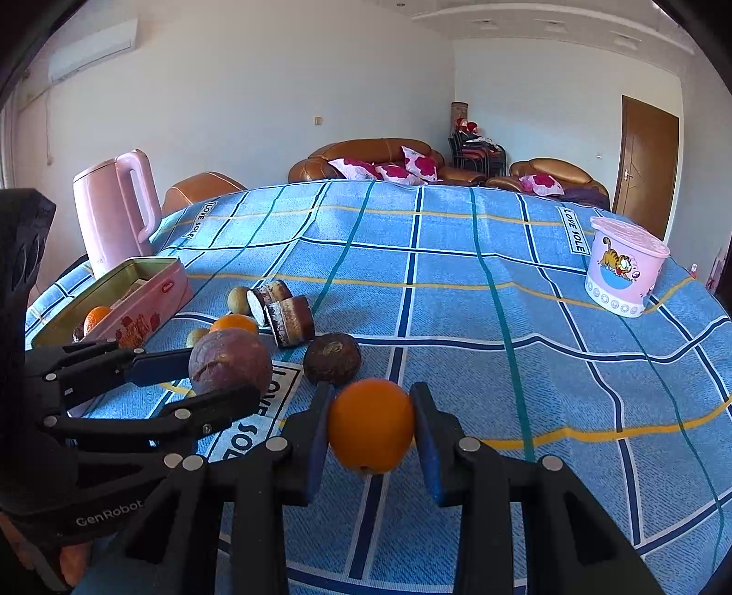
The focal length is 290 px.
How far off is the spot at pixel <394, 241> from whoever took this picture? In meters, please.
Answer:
0.344 meters
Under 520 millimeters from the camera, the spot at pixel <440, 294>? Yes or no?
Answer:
Yes
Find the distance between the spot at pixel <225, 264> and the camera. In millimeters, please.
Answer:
337 millimeters
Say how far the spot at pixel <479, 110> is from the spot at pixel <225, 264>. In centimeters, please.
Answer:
457.7 centimeters
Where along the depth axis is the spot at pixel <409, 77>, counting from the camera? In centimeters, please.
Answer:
288.6 centimeters
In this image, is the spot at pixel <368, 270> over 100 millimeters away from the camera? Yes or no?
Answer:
Yes
